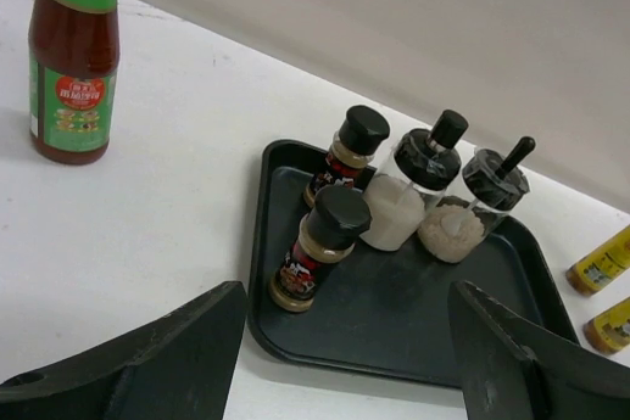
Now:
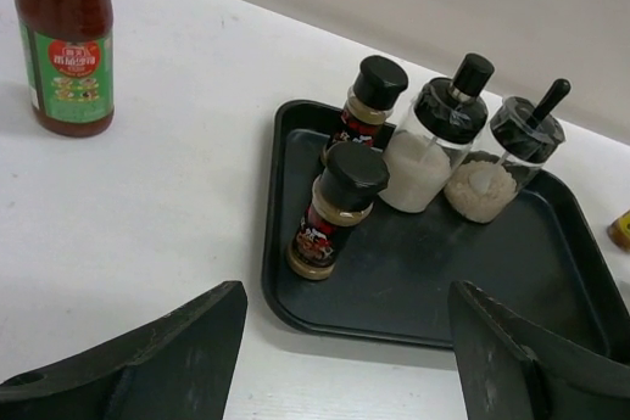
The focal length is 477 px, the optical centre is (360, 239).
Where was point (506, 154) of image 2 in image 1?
[476, 200]
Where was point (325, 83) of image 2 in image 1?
[309, 123]
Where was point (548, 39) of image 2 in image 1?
[516, 95]
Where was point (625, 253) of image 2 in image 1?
[582, 296]
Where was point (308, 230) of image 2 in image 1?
[293, 265]
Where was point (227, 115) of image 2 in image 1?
[216, 150]
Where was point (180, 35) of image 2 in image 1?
[174, 71]
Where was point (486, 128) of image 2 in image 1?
[459, 176]
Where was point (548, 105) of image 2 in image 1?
[515, 159]
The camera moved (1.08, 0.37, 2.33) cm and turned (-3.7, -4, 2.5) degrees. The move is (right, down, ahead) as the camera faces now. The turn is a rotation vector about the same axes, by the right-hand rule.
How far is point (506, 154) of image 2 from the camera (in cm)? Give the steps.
Same point in image 1: (476, 200)
Lens distortion: small
Corrected for the turn = (476, 200) rotated by (3.7, 4, -2.5) degrees = (510, 162)
Shift in y = 162 - 154 = 8 px, too small to triangulate
Depth by eye: about 41.0 cm
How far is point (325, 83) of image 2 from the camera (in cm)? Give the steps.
Same point in image 1: (309, 123)
Lens distortion: small
Corrected for the turn = (309, 123) rotated by (3.7, 4, -2.5) degrees = (336, 92)
Shift in x = 336 - 325 = 11 px
Pixels from centre = 336 - 360 = -24 px
Depth = (focal length * move right - pixels from centre * move ahead) / shift = (477 * 1.08 - (-24) * 2.33) / 11 = (515.16 - (-55.92)) / 11 = 571.08 / 11 = 51.9 cm
